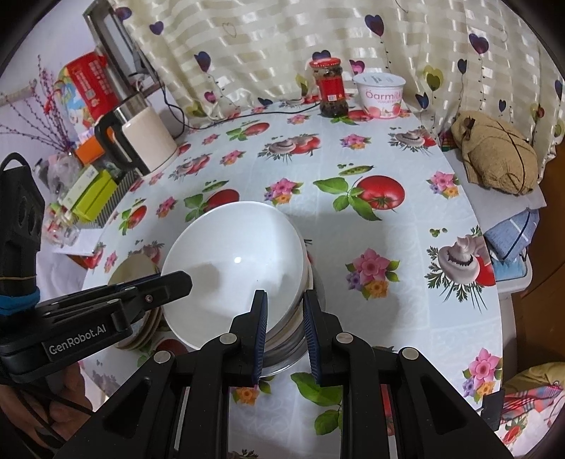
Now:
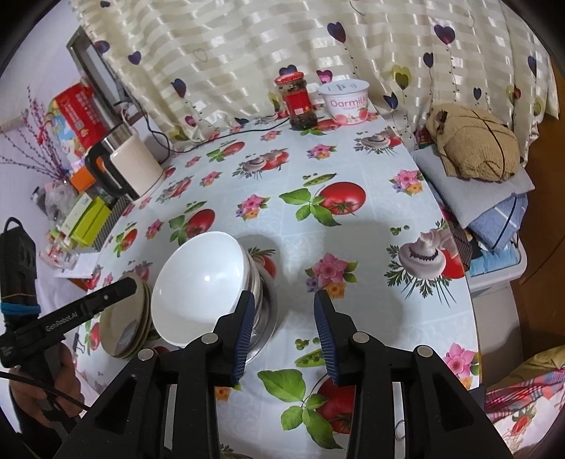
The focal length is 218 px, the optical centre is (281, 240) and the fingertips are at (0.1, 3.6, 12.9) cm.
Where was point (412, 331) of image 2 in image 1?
[447, 334]
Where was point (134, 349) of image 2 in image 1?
[141, 341]
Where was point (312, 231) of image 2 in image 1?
[351, 224]
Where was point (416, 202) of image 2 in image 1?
[453, 206]
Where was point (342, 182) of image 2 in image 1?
[380, 176]
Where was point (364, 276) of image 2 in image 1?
[406, 276]
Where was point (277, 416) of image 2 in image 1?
[311, 420]
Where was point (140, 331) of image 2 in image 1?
[150, 323]
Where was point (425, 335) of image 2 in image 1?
[458, 339]
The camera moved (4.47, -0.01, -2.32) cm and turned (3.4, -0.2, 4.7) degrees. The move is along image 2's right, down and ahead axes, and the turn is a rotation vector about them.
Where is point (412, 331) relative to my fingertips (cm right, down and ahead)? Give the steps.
Match in image 1: (447, 334)
Lens distortion: too large to triangulate
Depth by eye ≈ 16.8 cm
Right of the camera ≈ 12.5 cm
Down from the camera ≈ 8.7 cm
Offset = (right, down, depth) − fingertips = (12.5, 8.7, 16.8) − (0.1, 3.6, 12.9) = (12.4, 5.1, 3.9) cm
Is that point where the fingertips would close? no
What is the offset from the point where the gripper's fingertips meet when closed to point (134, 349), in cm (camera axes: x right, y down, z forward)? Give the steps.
Match in image 1: (141, 341)
Lens distortion: too large to triangulate
Depth by eye ≈ 23.3 cm
Right of the camera ≈ -21.5 cm
Down from the camera ≈ 15.9 cm
Offset = (right, down, depth) − fingertips = (-21.5, 15.9, 23.3) − (0.1, 3.6, 12.9) = (-21.6, 12.3, 10.4) cm
Is that point where the fingertips would close? no
